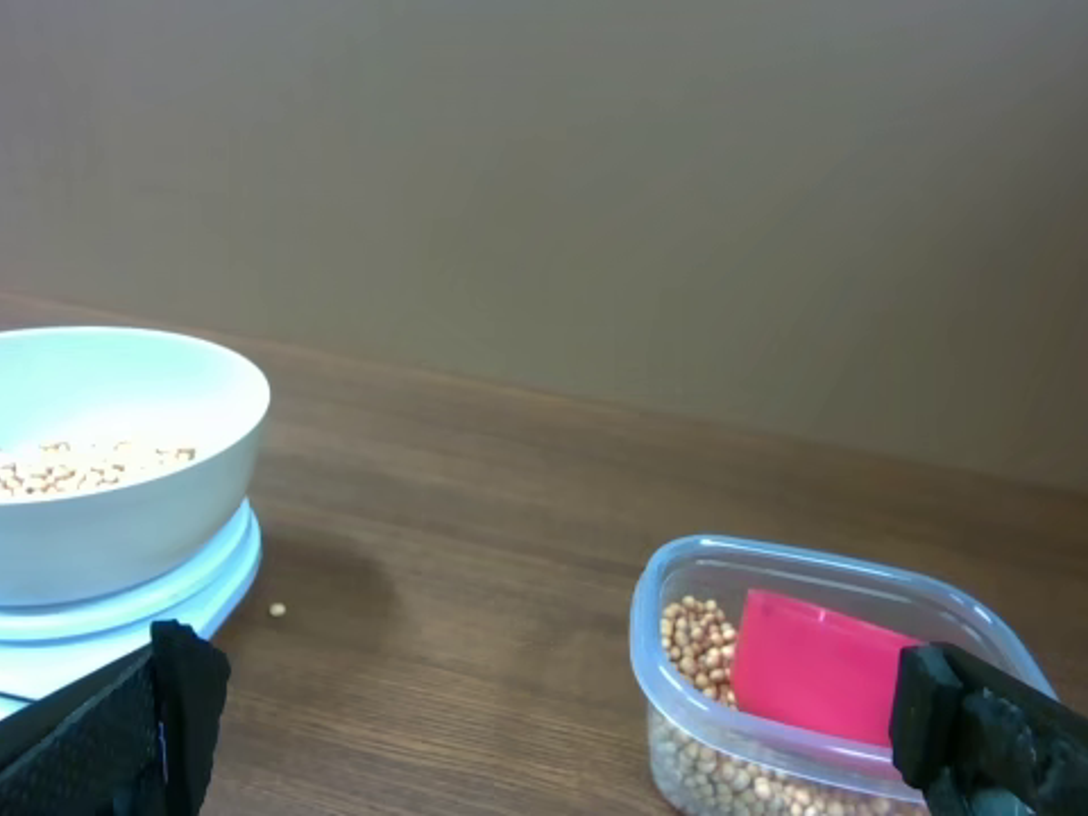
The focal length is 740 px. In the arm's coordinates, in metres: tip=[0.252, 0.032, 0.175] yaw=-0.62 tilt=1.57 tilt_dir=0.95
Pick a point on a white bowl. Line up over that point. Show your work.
White bowl: pixel (10, 388)
Where the gripper would land: below the image
Offset right in the image ≈ -0.260 m
Offset up in the image ≈ 0.257 m
Image right, in the arm's axes = (cos(yaw), sin(yaw)) = (cos(-0.62), sin(-0.62)) = (0.814, -0.581)
Image up, in the arm's axes = (-sin(yaw), cos(yaw)) = (0.581, 0.814)
Move = offset right × image right + offset up × image up = -0.260 × (0.814, -0.581) + 0.257 × (0.581, 0.814) = (-0.062, 0.360) m
Target = tip + move = (0.252, 0.032) + (-0.062, 0.360) = (0.190, 0.392) m
Distance to move = √((-0.062)² + 0.360²) = 0.365 m
Lined up to begin with (within 0.02 m)? 0.365 ≥ 0.02, so no
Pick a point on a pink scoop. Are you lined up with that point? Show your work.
Pink scoop: pixel (817, 658)
Where the gripper would land: below the image
Offset right in the image ≈ 0.111 m
Offset up in the image ≈ 0.134 m
Image right, in the arm's axes = (cos(yaw), sin(yaw)) = (cos(-0.62), sin(-0.62)) = (0.814, -0.581)
Image up, in the arm's axes = (-sin(yaw), cos(yaw)) = (0.581, 0.814)
Move = offset right × image right + offset up × image up = 0.111 × (0.814, -0.581) + 0.134 × (0.581, 0.814) = (0.168, 0.045) m
Target = tip + move = (0.252, 0.032) + (0.168, 0.045) = (0.420, 0.077) m
Distance to move = √(0.168² + 0.045²) = 0.174 m
Lined up (within 0.02 m)? 0.174 ≥ 0.02, so no
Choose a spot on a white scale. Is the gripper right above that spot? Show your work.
White scale: pixel (10, 649)
Where the gripper would land: below the image
Offset right in the image ≈ -0.194 m
Offset up in the image ≈ 0.146 m
Image right, in the arm's axes = (cos(yaw), sin(yaw)) = (cos(-0.62), sin(-0.62)) = (0.814, -0.581)
Image up, in the arm's axes = (-sin(yaw), cos(yaw)) = (0.581, 0.814)
Move = offset right × image right + offset up × image up = -0.194 × (0.814, -0.581) + 0.146 × (0.581, 0.814) = (-0.073, 0.232) m
Target = tip + move = (0.252, 0.032) + (-0.073, 0.232) = (0.179, 0.264) m
Distance to move = √((-0.073)² + 0.232²) = 0.243 m
Lined up (within 0.02 m)? 0.243 ≥ 0.02, so no
